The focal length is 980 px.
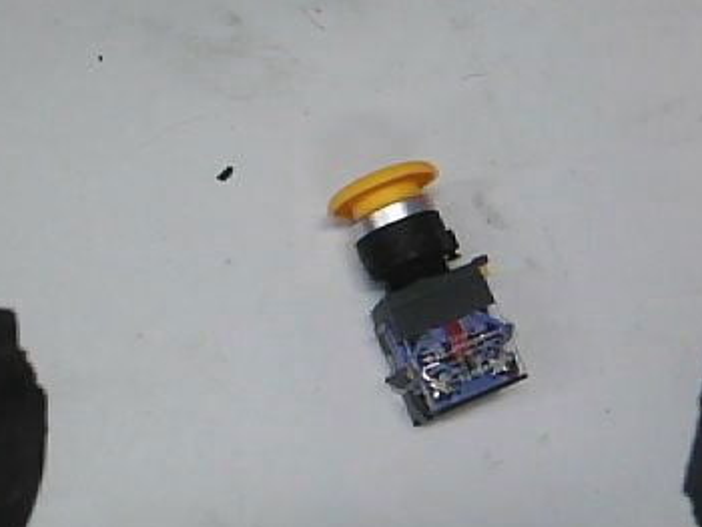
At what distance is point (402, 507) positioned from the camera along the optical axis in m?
0.304

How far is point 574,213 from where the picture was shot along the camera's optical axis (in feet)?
1.133

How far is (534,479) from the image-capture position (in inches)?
12.29

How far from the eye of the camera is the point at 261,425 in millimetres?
306

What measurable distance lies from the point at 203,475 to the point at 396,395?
6.3 cm

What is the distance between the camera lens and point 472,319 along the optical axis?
295mm

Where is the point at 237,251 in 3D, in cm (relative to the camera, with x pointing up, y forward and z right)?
(0.4, 32.3, -3.7)

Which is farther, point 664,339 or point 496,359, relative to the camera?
point 664,339

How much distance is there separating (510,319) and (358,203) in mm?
67

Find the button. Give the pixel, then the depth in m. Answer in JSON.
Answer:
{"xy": [424, 299], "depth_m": 0.294}

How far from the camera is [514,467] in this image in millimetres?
313

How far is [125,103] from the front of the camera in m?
0.335

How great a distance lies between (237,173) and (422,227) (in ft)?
0.230

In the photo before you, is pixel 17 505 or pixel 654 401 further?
pixel 654 401

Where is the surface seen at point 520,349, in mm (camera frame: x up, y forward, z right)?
(-28, 326, 56)

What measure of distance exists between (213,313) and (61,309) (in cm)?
4.6

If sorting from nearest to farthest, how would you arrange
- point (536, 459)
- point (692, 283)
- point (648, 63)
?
point (536, 459) → point (692, 283) → point (648, 63)

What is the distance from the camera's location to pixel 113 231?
0.319 meters
